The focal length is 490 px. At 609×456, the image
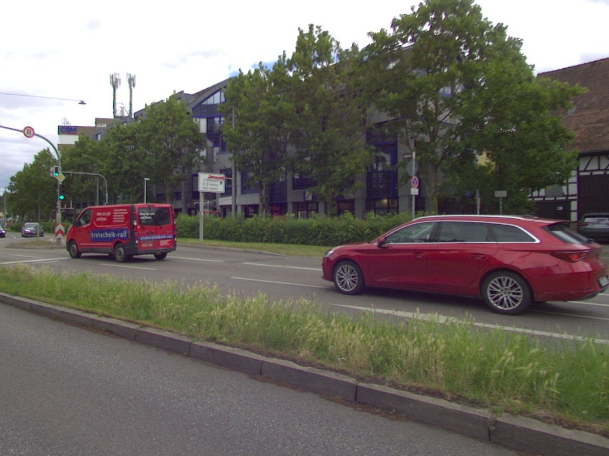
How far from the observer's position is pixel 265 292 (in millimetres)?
10318

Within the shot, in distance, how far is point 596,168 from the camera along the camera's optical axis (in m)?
39.3

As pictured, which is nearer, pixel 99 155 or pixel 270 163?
pixel 270 163

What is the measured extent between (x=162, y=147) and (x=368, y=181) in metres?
21.9

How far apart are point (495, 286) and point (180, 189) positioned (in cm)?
5153

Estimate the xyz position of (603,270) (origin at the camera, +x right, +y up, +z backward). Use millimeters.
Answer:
(3807, -523, -6973)

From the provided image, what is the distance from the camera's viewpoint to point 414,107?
25.7 m

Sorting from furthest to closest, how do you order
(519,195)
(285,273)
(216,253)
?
(519,195)
(216,253)
(285,273)

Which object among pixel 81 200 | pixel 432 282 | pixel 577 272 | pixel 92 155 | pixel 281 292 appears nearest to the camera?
pixel 577 272

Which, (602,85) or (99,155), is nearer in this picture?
(602,85)

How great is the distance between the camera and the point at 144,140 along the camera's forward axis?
4777cm

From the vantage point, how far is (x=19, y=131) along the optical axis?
22594mm

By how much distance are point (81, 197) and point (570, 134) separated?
199 ft

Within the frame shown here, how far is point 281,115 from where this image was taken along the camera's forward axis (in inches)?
1274

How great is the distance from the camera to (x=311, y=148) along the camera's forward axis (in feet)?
106

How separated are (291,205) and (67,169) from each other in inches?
1607

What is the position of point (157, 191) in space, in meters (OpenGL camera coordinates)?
(-18.83, 4.60, -60.49)

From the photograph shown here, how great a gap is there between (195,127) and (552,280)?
4576 centimetres

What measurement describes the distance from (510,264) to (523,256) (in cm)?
20

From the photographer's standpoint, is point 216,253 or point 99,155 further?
point 99,155

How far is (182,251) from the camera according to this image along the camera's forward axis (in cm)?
1570

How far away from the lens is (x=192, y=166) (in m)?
47.7

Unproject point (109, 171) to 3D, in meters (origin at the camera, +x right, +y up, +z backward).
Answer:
(-22.60, 6.43, -54.22)
